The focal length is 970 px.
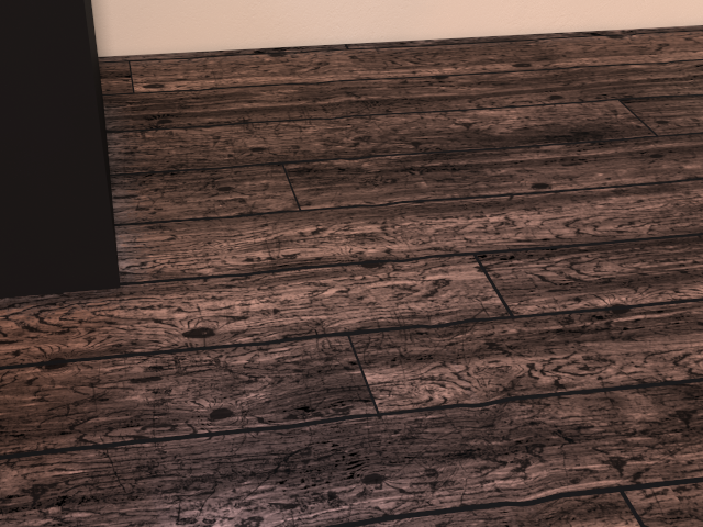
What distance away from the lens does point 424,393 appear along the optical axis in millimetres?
1573

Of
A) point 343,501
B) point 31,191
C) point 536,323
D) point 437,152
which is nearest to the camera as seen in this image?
point 343,501

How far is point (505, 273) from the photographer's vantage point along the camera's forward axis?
1.86 meters

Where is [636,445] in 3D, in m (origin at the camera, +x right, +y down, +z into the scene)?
(0.43, 0.28, 1.51)

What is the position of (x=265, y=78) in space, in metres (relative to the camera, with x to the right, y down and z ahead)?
(-0.23, -0.48, 2.55)

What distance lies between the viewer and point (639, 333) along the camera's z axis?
1.74m

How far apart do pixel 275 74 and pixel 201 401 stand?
1276 mm

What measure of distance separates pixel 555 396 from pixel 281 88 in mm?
1242

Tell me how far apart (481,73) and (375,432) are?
1416 millimetres

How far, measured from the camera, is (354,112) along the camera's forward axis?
241 centimetres

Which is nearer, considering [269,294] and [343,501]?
[343,501]

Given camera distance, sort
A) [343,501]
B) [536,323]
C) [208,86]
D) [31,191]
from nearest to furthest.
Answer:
[343,501] → [31,191] → [536,323] → [208,86]

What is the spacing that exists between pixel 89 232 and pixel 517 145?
1.08 meters

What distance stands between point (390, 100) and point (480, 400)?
1108 mm

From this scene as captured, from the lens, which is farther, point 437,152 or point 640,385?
point 437,152

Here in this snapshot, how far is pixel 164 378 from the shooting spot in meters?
1.56

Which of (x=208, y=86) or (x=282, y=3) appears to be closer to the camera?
(x=208, y=86)

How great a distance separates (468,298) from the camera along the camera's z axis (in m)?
1.79

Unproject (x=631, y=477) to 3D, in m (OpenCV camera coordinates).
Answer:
(0.41, 0.31, 1.45)

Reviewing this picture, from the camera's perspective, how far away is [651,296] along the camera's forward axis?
183 cm

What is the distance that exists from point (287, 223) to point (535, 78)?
0.99m

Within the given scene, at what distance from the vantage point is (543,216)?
2.04m

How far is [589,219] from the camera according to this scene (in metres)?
2.04
